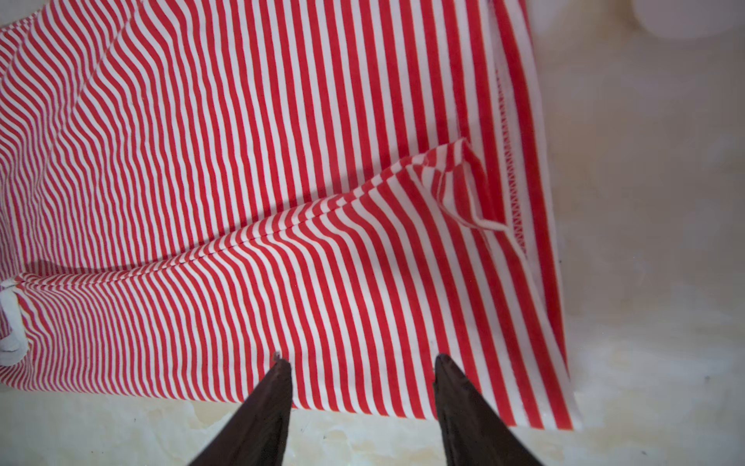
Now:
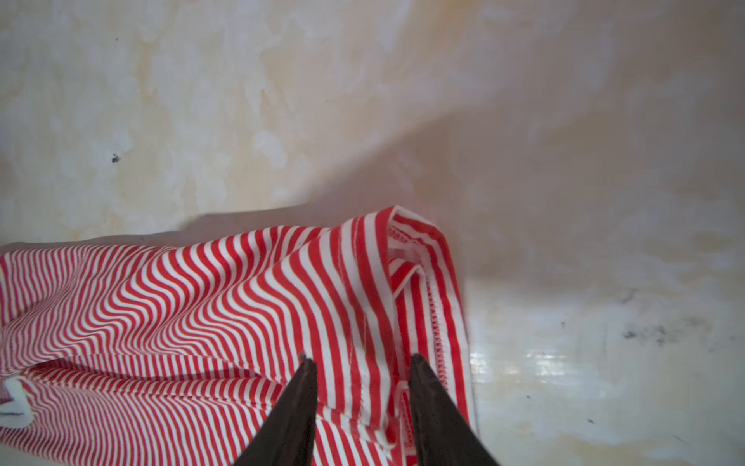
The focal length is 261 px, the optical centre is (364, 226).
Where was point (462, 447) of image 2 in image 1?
on the gripper
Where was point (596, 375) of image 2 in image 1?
out of view
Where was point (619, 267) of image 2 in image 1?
out of view
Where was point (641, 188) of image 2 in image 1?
out of view
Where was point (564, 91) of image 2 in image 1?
out of view
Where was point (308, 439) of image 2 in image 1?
on the gripper
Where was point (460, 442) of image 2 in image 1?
on the gripper
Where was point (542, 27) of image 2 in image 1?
out of view
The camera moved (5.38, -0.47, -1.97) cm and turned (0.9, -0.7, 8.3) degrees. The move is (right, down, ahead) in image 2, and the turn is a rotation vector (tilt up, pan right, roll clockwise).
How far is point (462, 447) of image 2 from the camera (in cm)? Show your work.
Match in image 1: it moves with the camera, so can't triangulate
Estimated depth ≈ 6.0 cm
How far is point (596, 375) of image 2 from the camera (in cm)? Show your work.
Match in image 1: out of view, so can't triangulate
Estimated depth ≈ 11.4 cm
